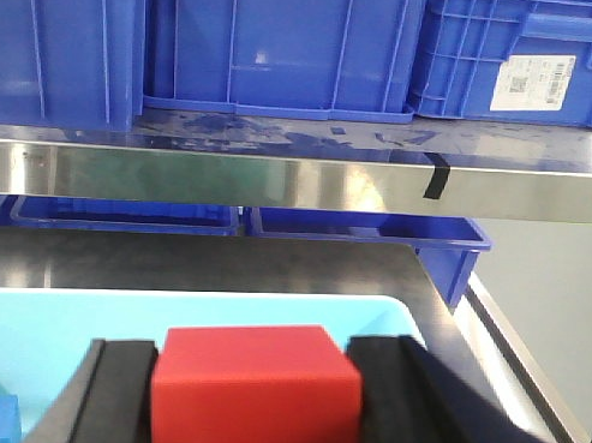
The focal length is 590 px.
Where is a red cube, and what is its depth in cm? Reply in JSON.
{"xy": [256, 406], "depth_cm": 9.1}
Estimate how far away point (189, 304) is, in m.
0.398
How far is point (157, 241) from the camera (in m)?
0.633
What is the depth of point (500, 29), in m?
0.746
